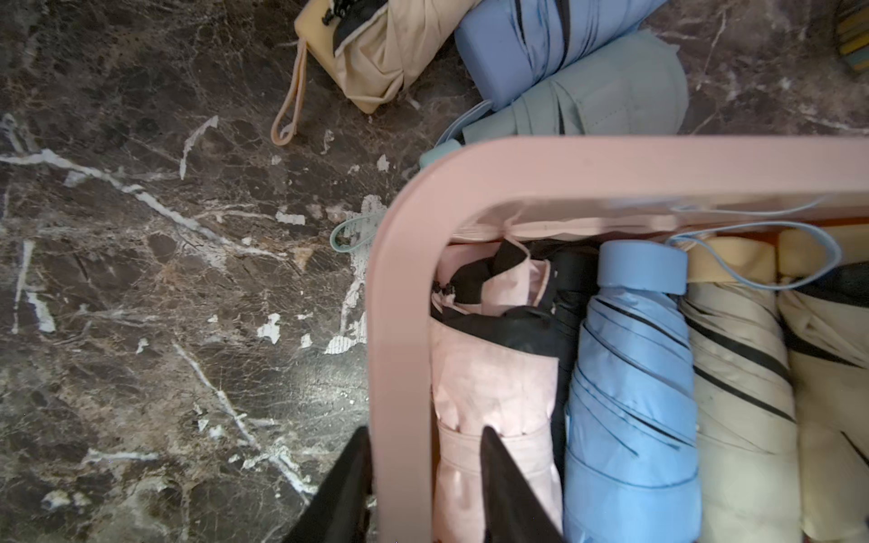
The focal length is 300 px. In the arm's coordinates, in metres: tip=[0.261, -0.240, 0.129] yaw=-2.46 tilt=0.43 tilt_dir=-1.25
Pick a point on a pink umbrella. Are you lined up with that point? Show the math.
Pink umbrella: at (489, 376)
Where the gripper would land: (425, 442)
Gap right in the picture ~ 0.040 m
Gap up in the picture ~ -0.003 m
Picture right, in the arm's axes = (cos(yaw), sin(yaw)) = (cos(-2.46), sin(-2.46)) = (-0.777, -0.630)
Picture up, in the arm's axes = (-sin(yaw), cos(yaw)) = (0.630, -0.777)
Move = gap right * picture right + gap up * picture up = 0.040 * (-0.777, -0.630) + (-0.003) * (0.630, -0.777) = (-0.033, -0.023) m
Target = tip + move = (0.261, -0.240) + (-0.033, -0.023) = (0.228, -0.263) m
Distance to move = sqrt((-0.033)**2 + (-0.023)**2) = 0.040 m
Lined up (within 0.02 m)? 0.040 >= 0.02, so no
